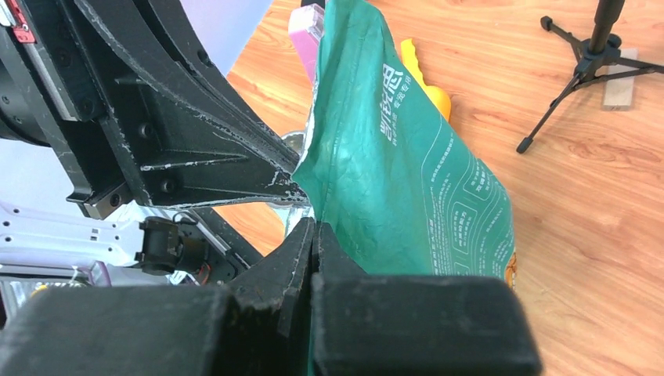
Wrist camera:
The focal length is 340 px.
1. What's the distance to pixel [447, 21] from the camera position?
about 54.0 cm
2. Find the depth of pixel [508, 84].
about 46.4 cm
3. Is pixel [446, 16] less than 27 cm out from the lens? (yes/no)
no
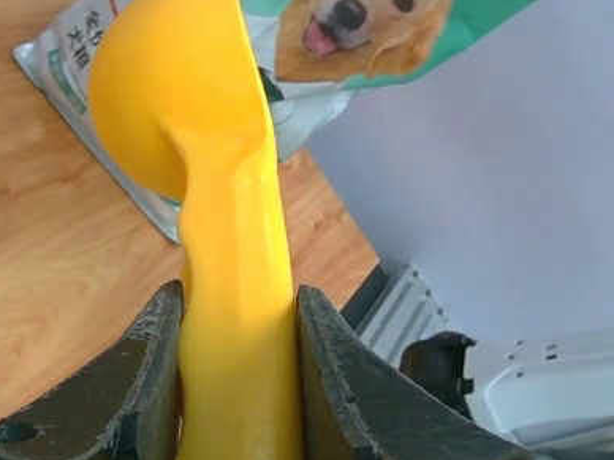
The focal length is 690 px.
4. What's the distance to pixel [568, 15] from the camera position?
about 73.0 cm
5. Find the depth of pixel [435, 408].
about 8.7 cm
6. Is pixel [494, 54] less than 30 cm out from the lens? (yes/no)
no
